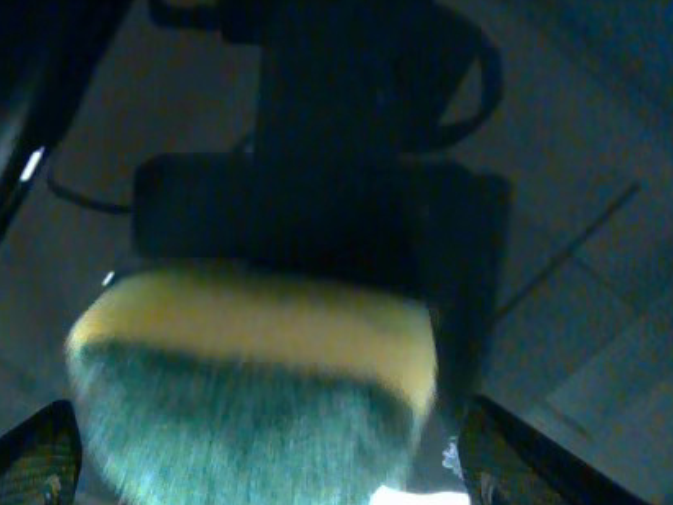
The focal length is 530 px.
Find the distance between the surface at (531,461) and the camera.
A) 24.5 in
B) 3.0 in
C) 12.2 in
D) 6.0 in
B
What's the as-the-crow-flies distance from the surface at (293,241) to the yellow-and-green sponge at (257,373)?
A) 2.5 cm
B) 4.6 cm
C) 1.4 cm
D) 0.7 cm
A
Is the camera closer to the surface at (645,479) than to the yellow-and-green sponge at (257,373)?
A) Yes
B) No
B
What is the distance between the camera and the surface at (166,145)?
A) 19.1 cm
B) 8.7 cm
B
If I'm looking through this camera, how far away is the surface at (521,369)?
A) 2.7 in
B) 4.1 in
B
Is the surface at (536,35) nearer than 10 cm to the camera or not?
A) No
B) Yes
B
